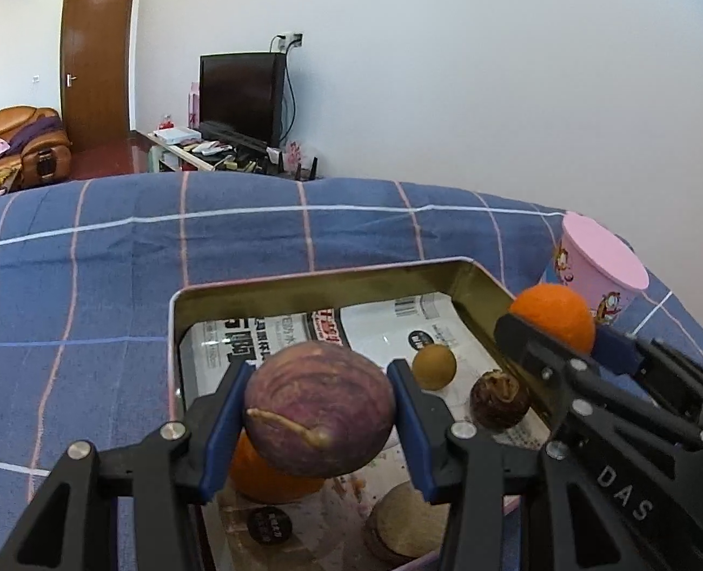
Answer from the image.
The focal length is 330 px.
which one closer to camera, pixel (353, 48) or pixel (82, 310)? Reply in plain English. Pixel (82, 310) is closest.
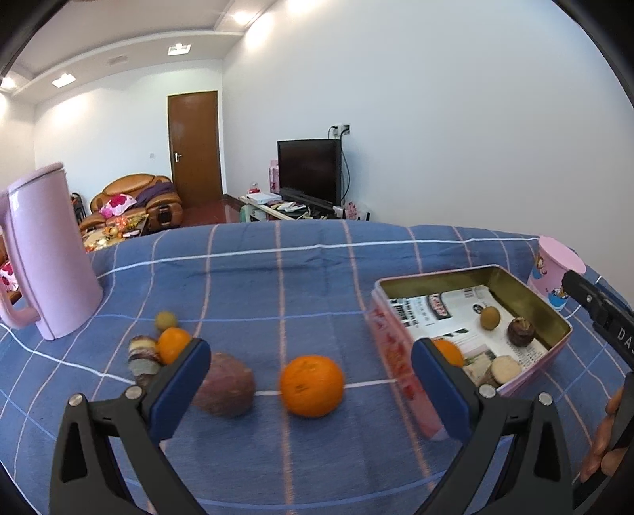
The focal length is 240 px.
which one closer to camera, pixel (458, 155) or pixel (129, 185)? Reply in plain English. Pixel (458, 155) is closest.
